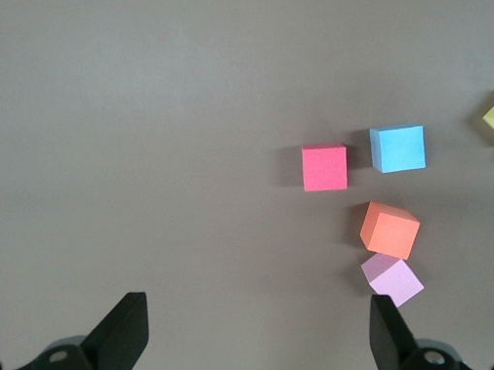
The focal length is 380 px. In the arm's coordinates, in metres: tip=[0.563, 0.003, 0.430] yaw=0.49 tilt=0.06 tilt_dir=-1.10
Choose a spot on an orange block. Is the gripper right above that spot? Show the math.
Orange block: pixel (389, 231)
Where the gripper would land: (276, 172)
Offset right in the picture ≈ 0.163 m
Offset up in the picture ≈ -0.080 m
Picture right, in the arm's axes = (cos(yaw), sin(yaw)) = (cos(0.49), sin(0.49)) = (0.882, 0.471)
Picture up, in the arm's axes = (-sin(yaw), cos(yaw)) = (-0.471, 0.882)
Move = offset right × picture right + offset up × picture up = 0.163 × (0.882, 0.471) + (-0.080) × (-0.471, 0.882) = (0.181, 0.006) m
New position = tip + move = (0.563, 0.003) + (0.181, 0.006) = (0.744, 0.009) m
Distance to move = √(0.181² + 0.006²) = 0.181 m
Lined up (within 0.02 m)? 0.181 ≥ 0.02, so no
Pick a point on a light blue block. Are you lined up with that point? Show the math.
Light blue block: pixel (397, 146)
Where the gripper would land: (276, 172)
Offset right in the picture ≈ 0.172 m
Offset up in the picture ≈ 0.042 m
Picture right, in the arm's axes = (cos(yaw), sin(yaw)) = (cos(0.49), sin(0.49)) = (0.882, 0.471)
Picture up, in the arm's axes = (-sin(yaw), cos(yaw)) = (-0.471, 0.882)
Move = offset right × picture right + offset up × picture up = 0.172 × (0.882, 0.471) + 0.042 × (-0.471, 0.882) = (0.132, 0.118) m
New position = tip + move = (0.563, 0.003) + (0.132, 0.118) = (0.695, 0.121) m
Distance to move = √(0.132² + 0.118²) = 0.177 m
Lined up (within 0.02 m)? 0.177 ≥ 0.02, so no
